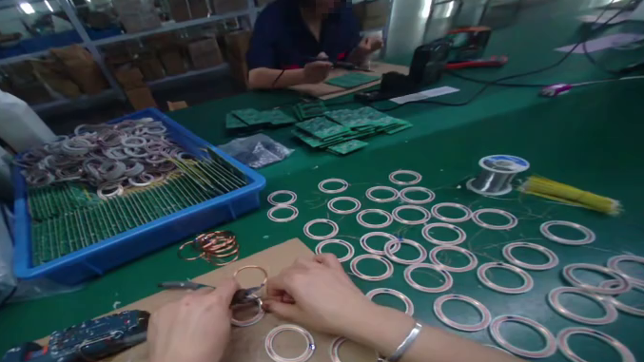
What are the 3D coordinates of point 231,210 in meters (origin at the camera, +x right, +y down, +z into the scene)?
(-0.141, 0.059, 0.446)

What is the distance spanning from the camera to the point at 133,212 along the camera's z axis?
0.40m

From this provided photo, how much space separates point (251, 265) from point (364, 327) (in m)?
0.19

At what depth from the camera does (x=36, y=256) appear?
313 mm

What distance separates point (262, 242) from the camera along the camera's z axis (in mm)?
422

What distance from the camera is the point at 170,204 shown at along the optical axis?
16.79 inches

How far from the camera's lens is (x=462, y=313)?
1.069 ft

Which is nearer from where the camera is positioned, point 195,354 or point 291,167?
point 195,354

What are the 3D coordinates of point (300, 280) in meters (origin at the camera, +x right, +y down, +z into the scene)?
(-0.020, 0.129, 0.279)

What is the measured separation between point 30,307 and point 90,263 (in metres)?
0.13

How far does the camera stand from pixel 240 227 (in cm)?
45.8

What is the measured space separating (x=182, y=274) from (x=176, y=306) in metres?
0.16

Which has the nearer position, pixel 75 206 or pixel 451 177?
pixel 75 206

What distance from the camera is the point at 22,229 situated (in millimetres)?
363

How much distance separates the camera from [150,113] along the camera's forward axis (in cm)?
74.8

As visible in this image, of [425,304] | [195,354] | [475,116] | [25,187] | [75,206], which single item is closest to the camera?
[195,354]

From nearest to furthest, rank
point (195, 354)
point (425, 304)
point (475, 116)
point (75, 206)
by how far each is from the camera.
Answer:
1. point (195, 354)
2. point (425, 304)
3. point (75, 206)
4. point (475, 116)

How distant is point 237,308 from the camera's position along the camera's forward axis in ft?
1.02

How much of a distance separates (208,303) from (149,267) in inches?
8.08

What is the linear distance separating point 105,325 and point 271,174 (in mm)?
439

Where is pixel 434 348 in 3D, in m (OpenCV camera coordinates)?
(0.086, 0.171, 0.225)

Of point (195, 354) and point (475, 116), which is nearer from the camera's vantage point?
point (195, 354)

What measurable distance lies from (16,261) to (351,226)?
0.47m
